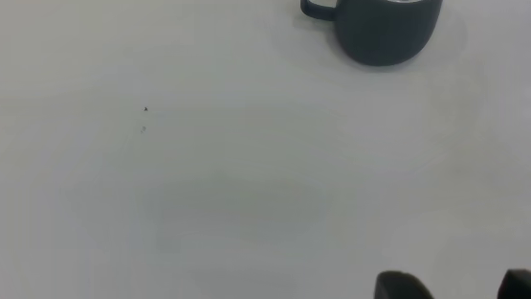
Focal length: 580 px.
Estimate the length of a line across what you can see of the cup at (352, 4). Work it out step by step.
Physical span ≈ 13.6 cm
Endpoints: (300, 4), (441, 4)
Apparent span = 441 - 300 = 141 px
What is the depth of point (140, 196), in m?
0.521
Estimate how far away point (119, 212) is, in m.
0.515
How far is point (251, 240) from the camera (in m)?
0.500
